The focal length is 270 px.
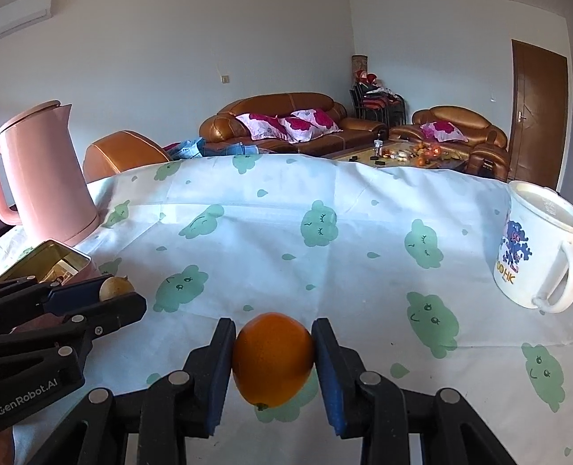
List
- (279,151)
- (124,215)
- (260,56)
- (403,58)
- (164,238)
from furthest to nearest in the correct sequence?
(403,58) → (260,56) → (279,151) → (124,215) → (164,238)

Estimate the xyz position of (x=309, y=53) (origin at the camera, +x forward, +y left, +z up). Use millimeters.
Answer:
(3217, -356, 2520)

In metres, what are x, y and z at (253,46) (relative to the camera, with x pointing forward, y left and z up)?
(2.635, 0.349, 2.195)

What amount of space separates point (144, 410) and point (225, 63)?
10.365 ft

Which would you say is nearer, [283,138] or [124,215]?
[124,215]

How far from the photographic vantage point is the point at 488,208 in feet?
0.876

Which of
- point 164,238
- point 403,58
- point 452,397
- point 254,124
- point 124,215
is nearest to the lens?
point 452,397

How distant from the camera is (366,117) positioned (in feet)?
12.107

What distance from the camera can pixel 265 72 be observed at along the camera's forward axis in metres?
2.878

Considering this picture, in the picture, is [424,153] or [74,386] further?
[424,153]

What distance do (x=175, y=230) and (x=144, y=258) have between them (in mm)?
65

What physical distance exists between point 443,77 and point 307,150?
2.666 m

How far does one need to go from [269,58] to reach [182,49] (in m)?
1.127

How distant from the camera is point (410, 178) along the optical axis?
0.310 metres

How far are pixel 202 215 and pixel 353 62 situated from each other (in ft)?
15.469

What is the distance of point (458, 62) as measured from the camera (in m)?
2.722

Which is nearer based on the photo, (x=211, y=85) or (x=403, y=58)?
(x=211, y=85)

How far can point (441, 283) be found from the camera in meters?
0.220

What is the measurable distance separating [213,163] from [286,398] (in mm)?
350

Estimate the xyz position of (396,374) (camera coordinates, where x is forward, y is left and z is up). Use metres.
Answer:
(0.149, -0.073, -0.089)

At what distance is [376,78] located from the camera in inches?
148.18

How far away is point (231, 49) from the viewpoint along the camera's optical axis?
247.6cm

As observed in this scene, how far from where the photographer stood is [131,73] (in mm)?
1885
